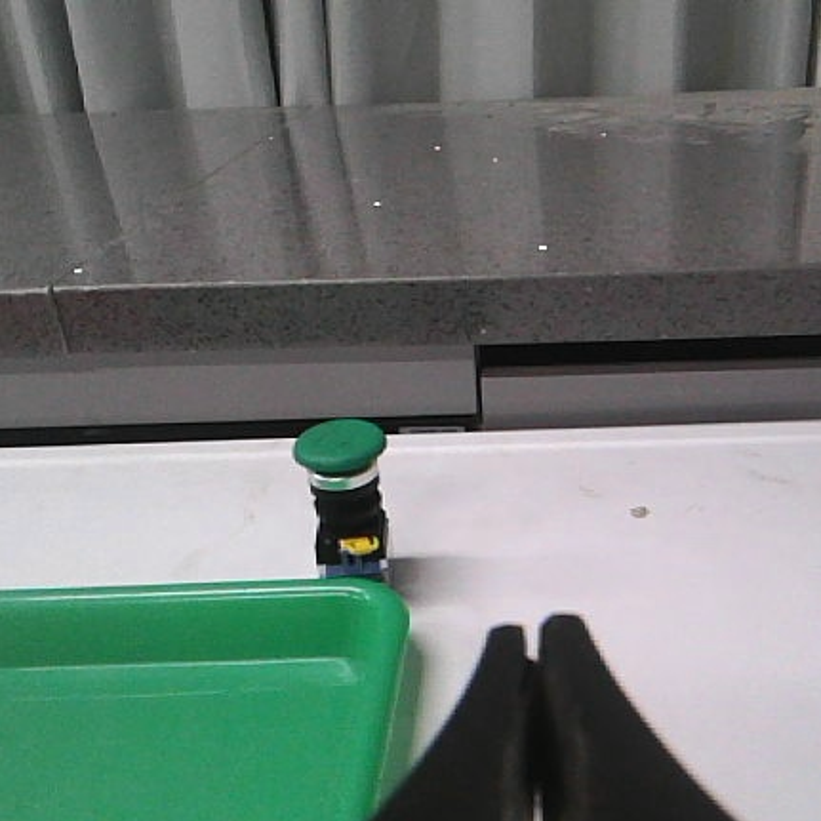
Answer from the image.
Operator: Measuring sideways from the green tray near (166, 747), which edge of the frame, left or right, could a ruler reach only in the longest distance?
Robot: right
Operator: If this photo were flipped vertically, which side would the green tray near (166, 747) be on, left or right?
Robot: left
